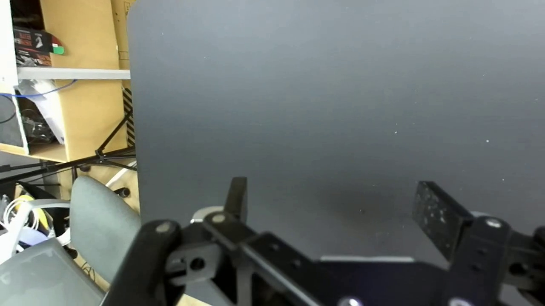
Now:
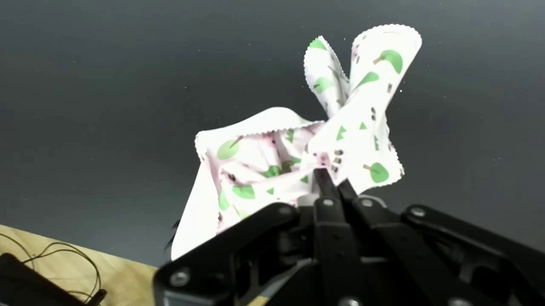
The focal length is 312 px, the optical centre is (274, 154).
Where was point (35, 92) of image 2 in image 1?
[247, 207]
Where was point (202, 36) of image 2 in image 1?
[378, 173]
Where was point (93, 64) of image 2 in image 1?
[292, 190]
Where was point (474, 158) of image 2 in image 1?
out of view
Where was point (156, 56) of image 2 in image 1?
[340, 185]
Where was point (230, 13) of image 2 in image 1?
[402, 158]
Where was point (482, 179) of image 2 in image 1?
out of view
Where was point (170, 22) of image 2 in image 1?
[353, 163]
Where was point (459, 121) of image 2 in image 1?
out of view
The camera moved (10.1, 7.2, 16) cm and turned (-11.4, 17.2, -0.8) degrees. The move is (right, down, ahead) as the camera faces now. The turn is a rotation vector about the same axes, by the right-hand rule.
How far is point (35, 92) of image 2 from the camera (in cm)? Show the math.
Same point in image 1: (247, 207)
Lens distortion: small
With the camera's turn undone = (247, 207) rotated by (11.4, -17.2, 0.8) degrees = (147, 144)
Disparity in x = 147 - 35 = 112 px
Pixels from centre = 147 - 274 = -127 px
Depth = (focal length * move right - pixels from centre * move ahead) / disparity = (312 * 10.1 - (-127) * 16) / 112 = (3151.2 - (-2032)) / 112 = 5183.2 / 112 = 46.3 cm
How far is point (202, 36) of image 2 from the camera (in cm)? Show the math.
Same point in image 1: (378, 173)
Lens distortion: small
With the camera's turn undone = (378, 173) rotated by (11.4, -17.2, 0.8) degrees = (281, 112)
Disparity in x = 281 - 202 = 79 px
Pixels from centre = 281 - 274 = 7 px
Depth = (focal length * move right - pixels from centre * move ahead) / disparity = (312 * 10.1 - 7 * 16) / 79 = (3151.2 - 112) / 79 = 3039.2 / 79 = 38.5 cm
